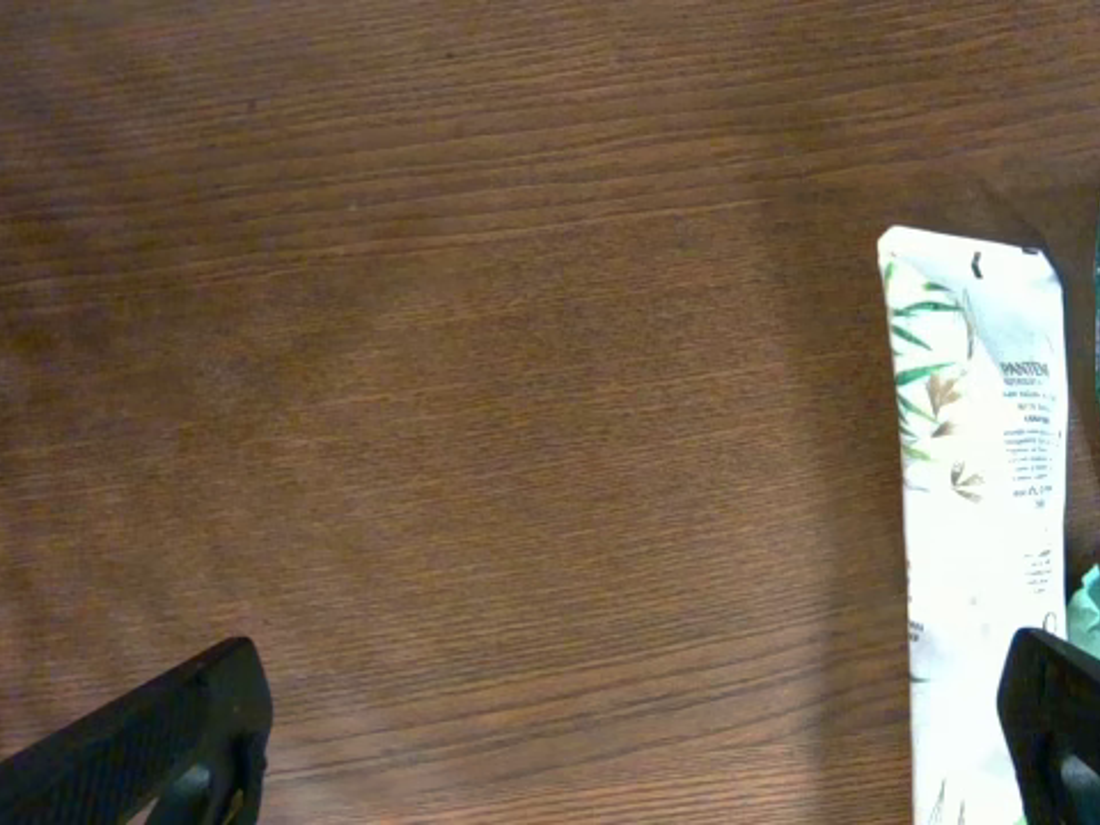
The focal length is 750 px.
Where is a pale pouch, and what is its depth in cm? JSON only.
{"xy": [975, 310], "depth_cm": 19.8}
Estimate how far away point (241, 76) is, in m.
0.246
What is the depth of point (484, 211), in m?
0.242
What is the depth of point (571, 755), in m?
0.233
